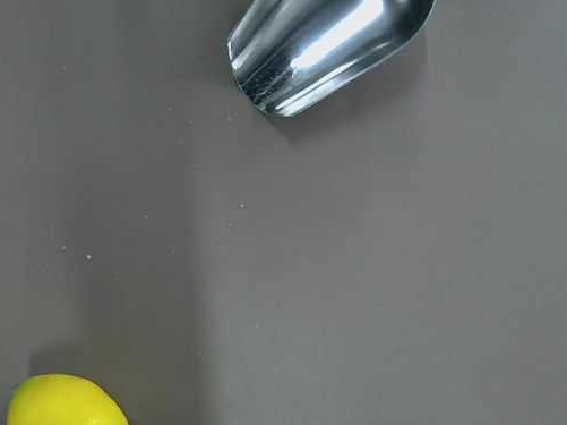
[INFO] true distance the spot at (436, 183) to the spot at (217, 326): 185 millimeters.
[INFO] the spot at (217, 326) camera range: 375 millimeters.
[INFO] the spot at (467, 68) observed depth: 370 millimeters.
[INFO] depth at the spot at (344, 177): 372 millimeters.
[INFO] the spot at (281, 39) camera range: 350 millimeters.
